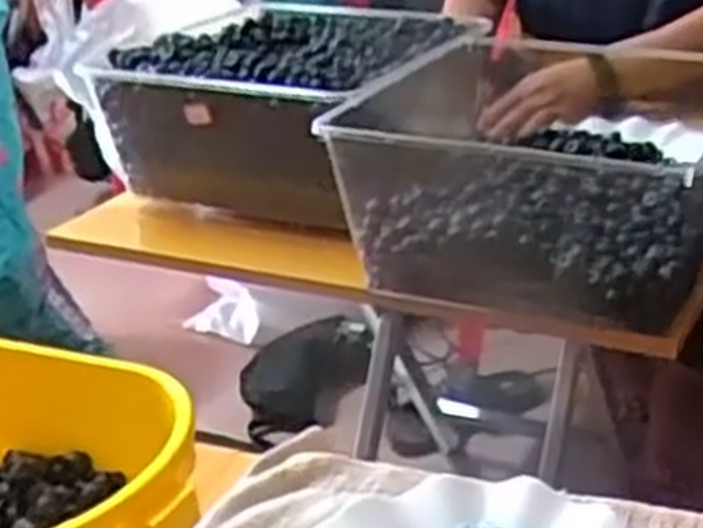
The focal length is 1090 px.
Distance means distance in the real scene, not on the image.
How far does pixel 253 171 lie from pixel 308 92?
162mm

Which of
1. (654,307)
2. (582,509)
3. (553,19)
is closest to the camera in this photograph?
(582,509)

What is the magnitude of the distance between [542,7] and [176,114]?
755 mm

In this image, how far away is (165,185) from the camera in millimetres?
1095

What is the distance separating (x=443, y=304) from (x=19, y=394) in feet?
1.147

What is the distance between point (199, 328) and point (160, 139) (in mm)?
929

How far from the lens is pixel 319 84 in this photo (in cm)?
96.4

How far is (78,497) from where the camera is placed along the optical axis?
1.930 ft

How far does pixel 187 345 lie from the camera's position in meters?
1.972

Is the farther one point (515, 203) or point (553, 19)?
point (553, 19)

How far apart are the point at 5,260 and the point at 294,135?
86.9cm

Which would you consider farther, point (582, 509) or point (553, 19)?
point (553, 19)

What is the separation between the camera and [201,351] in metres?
1.975

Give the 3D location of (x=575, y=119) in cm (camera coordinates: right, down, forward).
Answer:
(25.6, -16.5, 123.0)

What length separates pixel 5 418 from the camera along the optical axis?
65.4cm

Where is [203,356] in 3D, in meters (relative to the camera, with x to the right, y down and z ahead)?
(-0.256, 0.164, 1.980)

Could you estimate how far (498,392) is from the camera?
169.4cm

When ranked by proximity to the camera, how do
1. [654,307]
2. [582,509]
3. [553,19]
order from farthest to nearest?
1. [553,19]
2. [654,307]
3. [582,509]

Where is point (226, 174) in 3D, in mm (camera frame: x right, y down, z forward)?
(-116, -85, 1074)

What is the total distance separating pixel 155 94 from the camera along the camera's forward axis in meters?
1.007

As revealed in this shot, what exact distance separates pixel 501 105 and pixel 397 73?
22.6cm

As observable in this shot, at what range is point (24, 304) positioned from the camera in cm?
181.6
